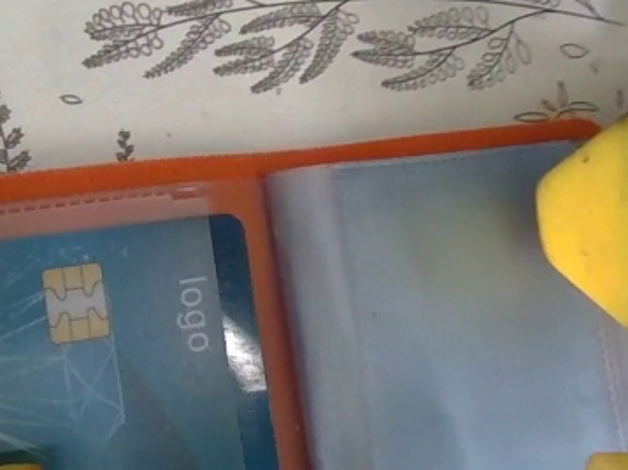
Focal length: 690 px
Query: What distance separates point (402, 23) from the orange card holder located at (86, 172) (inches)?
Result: 2.6
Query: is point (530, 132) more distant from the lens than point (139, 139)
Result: Yes.
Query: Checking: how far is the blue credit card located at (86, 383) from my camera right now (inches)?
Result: 3.8
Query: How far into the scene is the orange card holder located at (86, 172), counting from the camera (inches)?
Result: 4.4
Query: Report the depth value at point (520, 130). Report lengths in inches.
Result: 5.5
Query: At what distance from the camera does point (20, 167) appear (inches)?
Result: 4.4
